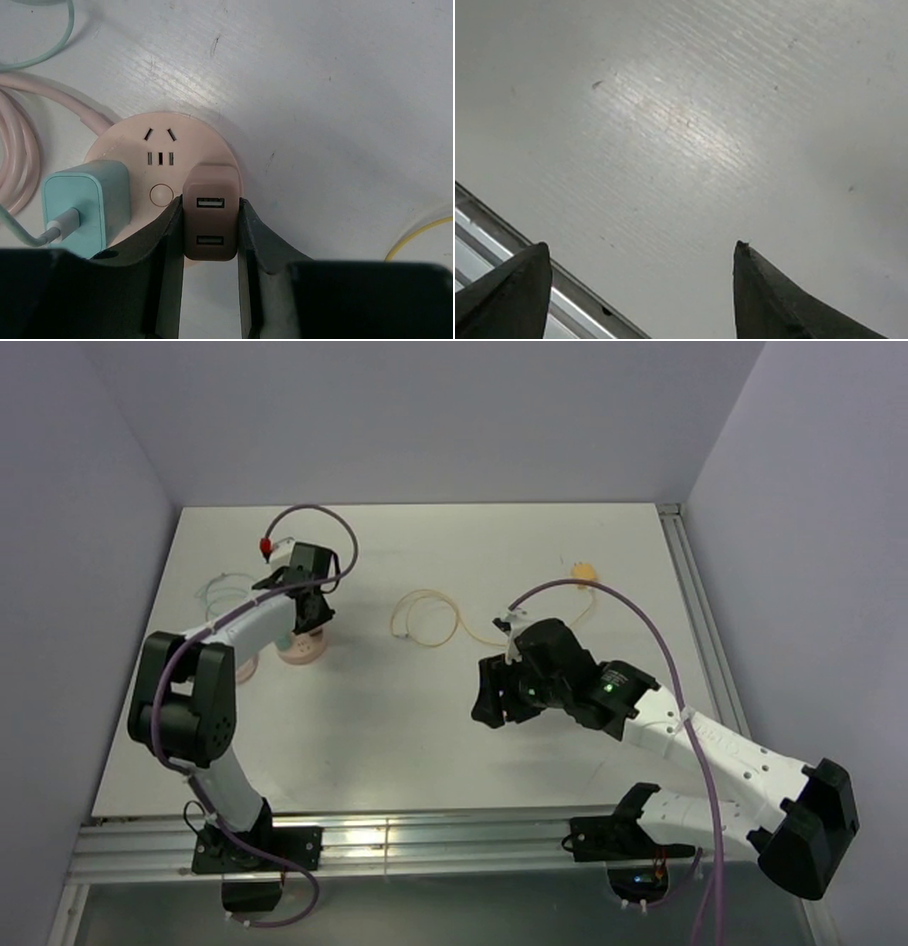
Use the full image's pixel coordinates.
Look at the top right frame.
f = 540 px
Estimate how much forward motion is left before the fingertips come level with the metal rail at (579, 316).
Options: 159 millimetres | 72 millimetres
72 millimetres
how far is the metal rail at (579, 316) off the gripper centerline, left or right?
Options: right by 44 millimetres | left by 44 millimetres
left by 44 millimetres
